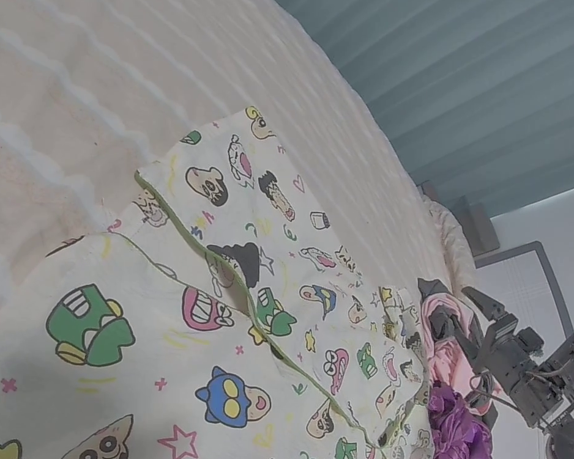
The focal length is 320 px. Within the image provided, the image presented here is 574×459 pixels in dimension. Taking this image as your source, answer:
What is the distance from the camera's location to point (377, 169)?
879 millimetres

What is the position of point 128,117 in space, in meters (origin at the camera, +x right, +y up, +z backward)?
(-0.120, 0.097, -0.239)

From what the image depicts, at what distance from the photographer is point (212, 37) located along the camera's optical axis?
0.45 m

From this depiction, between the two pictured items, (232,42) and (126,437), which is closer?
(126,437)

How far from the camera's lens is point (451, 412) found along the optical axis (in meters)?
0.56

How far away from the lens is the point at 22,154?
0.497 ft

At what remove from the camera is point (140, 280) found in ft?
0.58

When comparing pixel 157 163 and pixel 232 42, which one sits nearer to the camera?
pixel 157 163

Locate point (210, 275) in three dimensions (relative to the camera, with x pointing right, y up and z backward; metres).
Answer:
(-0.056, -0.033, -0.233)

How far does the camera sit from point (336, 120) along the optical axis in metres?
0.76

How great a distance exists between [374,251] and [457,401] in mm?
357

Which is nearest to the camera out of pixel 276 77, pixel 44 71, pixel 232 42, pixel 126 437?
pixel 126 437

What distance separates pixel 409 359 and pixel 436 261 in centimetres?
67.8

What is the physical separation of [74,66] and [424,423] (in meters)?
0.65

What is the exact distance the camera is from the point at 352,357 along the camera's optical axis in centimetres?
34.8

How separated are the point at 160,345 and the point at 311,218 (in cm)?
27.3

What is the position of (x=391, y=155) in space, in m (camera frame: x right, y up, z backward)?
(0.367, 0.262, -1.173)

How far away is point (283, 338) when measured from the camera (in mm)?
258

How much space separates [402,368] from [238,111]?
1.386 ft

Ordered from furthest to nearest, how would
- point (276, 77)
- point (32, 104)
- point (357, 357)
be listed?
point (276, 77) > point (357, 357) > point (32, 104)

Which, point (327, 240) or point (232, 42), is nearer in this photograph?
point (327, 240)

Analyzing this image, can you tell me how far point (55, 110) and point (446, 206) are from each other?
6.825ft

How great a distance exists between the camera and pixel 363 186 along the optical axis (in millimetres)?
691
